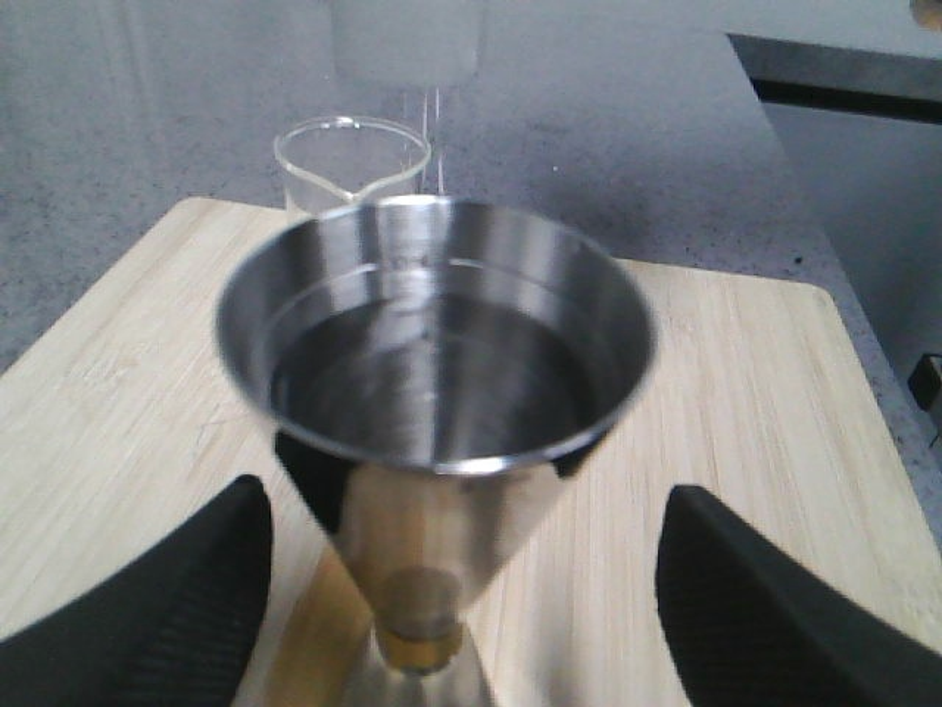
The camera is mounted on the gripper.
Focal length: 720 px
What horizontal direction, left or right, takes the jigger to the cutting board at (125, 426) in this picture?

Left.

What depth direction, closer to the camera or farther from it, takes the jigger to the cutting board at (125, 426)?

Farther.

